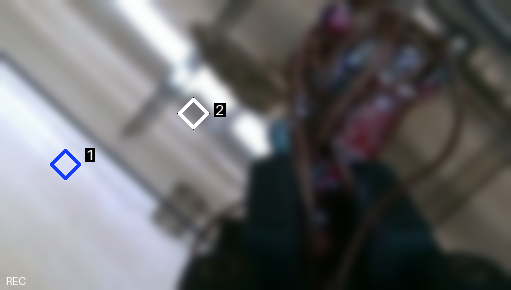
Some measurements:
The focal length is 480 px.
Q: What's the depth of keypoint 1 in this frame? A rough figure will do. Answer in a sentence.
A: The depth is 17 cm.
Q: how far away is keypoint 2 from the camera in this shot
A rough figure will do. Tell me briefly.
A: About 16 cm from the camera.
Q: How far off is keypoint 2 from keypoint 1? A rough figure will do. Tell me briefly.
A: Around 5 cm, point to point.
